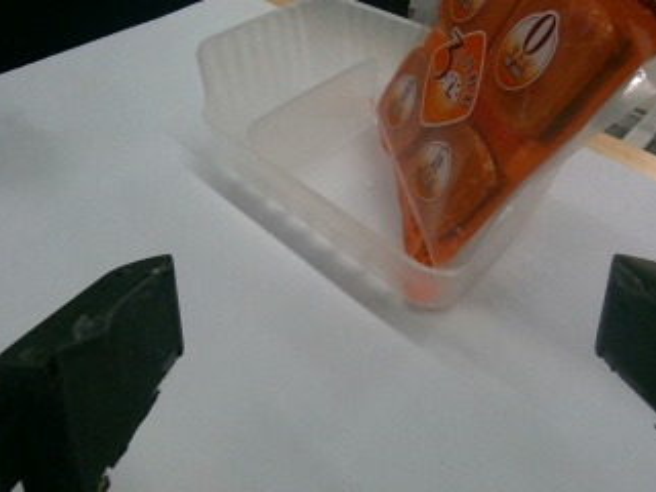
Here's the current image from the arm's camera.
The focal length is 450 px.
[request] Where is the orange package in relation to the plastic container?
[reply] The orange package is partly inside the plastic container.
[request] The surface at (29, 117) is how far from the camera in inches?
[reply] Around 16.3 inches.
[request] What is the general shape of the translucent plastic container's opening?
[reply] Roughly rectangular
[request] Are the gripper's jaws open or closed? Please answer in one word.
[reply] Open
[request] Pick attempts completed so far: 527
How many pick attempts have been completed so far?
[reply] 527 pick attempts
